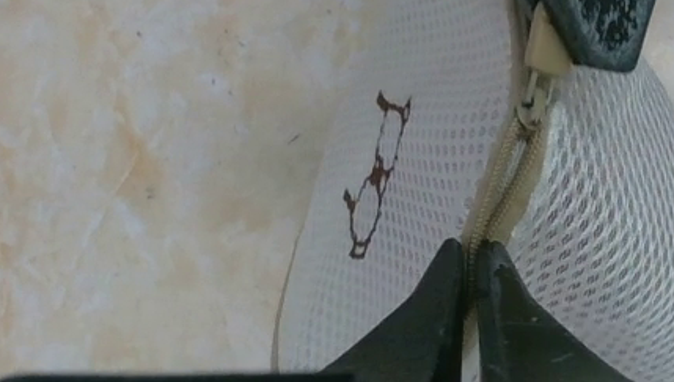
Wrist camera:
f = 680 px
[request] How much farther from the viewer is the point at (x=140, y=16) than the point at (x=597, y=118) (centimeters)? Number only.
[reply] 24.3
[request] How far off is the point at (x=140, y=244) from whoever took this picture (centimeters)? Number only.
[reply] 37.7
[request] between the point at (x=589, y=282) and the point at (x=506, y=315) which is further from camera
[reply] point at (x=589, y=282)
